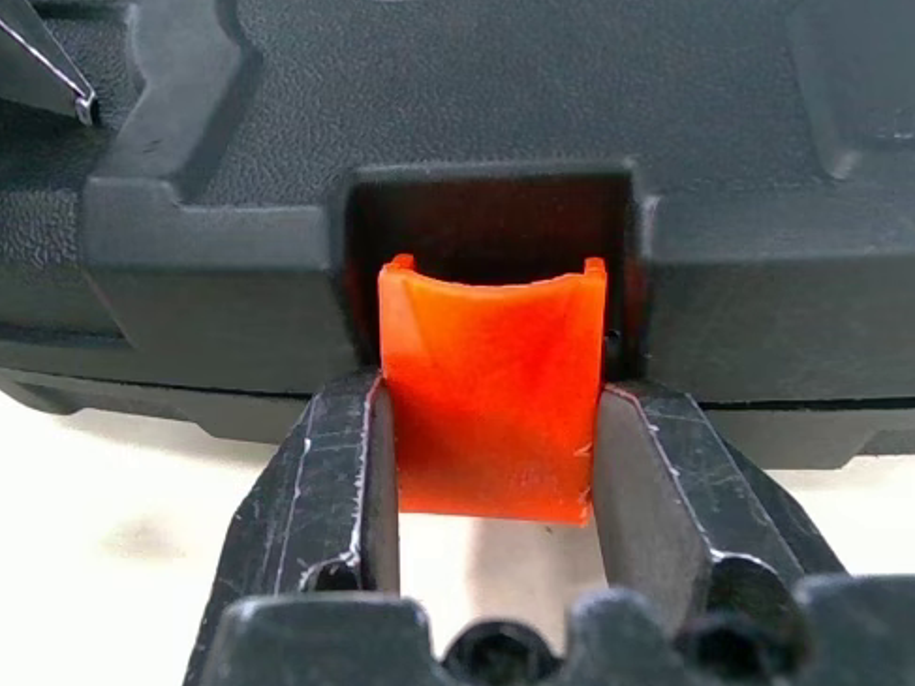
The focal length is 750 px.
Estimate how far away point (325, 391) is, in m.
0.10
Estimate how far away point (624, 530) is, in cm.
8.7
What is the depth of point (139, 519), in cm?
13.2
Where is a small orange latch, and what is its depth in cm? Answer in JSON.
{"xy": [491, 367], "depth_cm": 9.6}
